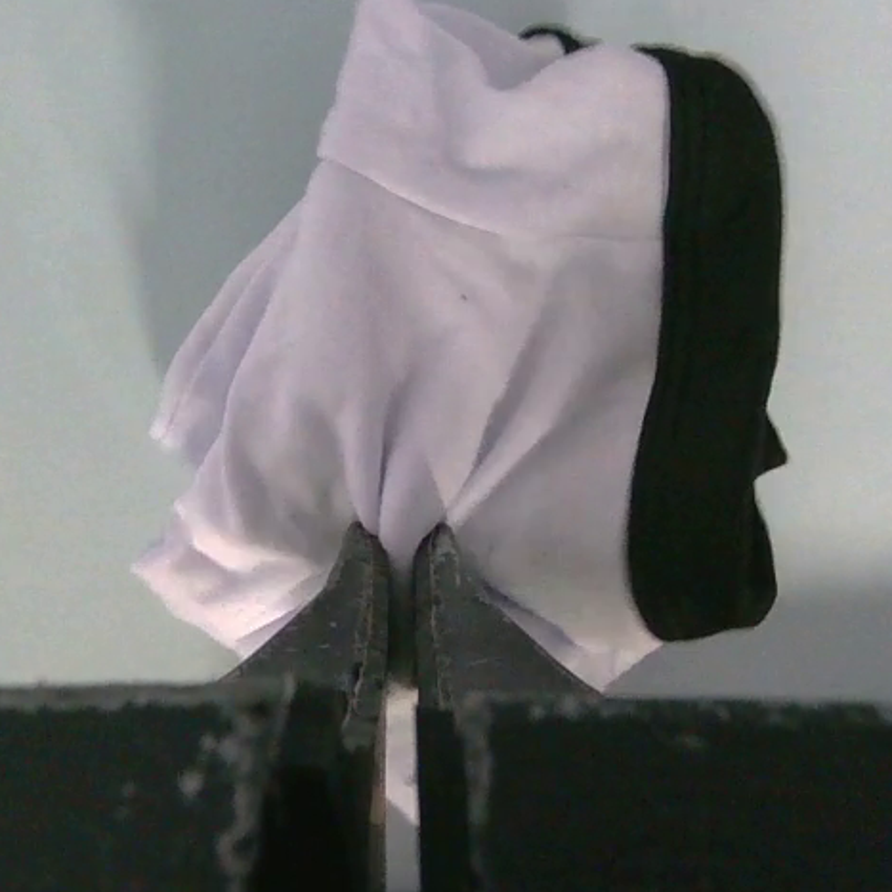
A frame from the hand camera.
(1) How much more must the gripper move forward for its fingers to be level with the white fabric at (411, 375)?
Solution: Around 0.012 m
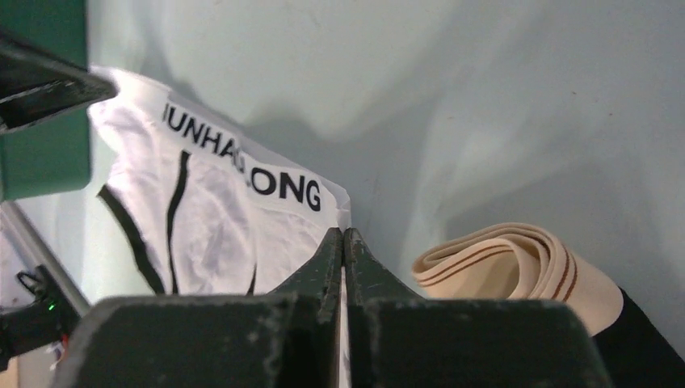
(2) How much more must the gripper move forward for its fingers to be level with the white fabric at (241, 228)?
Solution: Around 0.067 m
